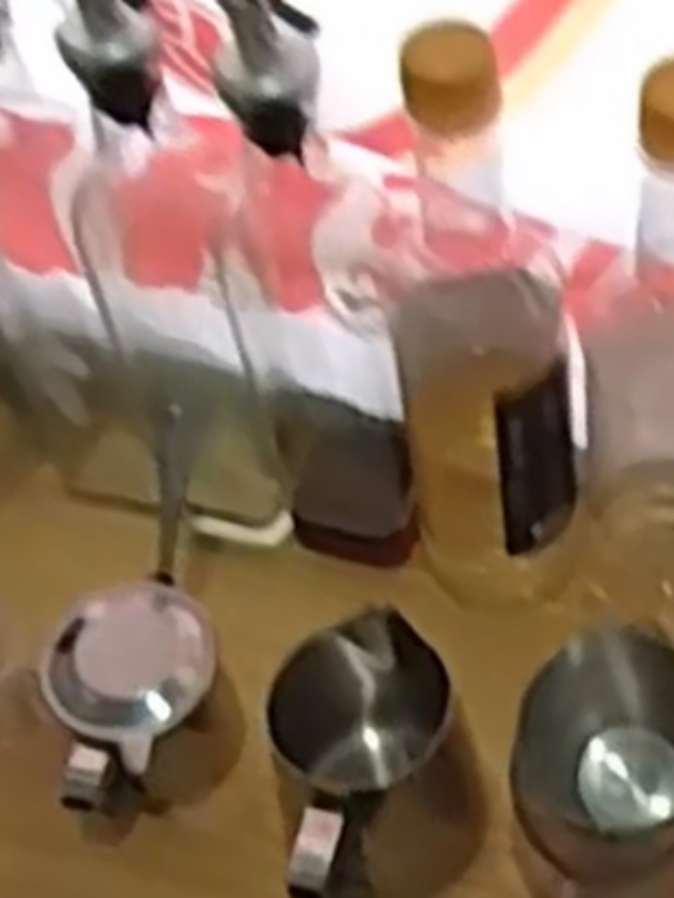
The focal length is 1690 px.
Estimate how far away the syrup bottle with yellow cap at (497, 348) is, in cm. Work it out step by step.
Endpoints: (440, 21), (518, 607)
Physical size ≈ 22.0 cm
Size in pixels = √((518 − 440)² + (607 − 21)²) = 591 px
Distance = focal length × physical size ÷ size in pixels = 1690 × 22.0 ÷ 591 = 62.9 cm
